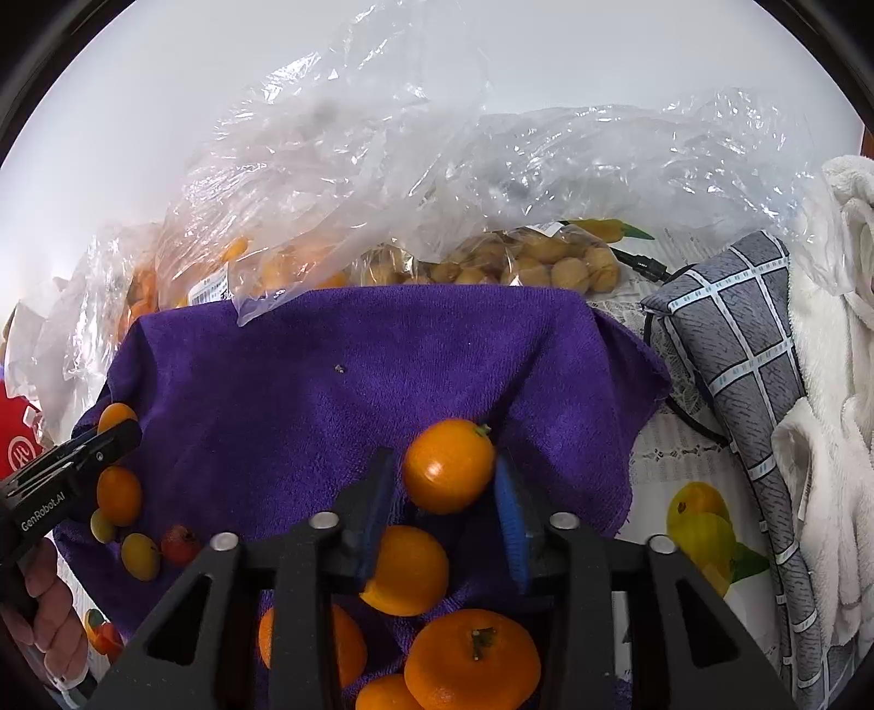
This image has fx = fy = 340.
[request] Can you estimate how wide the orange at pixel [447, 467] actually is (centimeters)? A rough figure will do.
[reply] roughly 3cm
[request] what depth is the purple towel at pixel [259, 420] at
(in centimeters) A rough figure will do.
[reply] roughly 16cm
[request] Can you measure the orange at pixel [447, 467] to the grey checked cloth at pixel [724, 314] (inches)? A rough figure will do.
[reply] roughly 6in
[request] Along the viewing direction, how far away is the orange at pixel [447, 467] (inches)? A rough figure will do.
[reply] roughly 4in
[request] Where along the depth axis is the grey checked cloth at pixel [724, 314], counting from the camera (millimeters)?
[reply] roughly 118mm
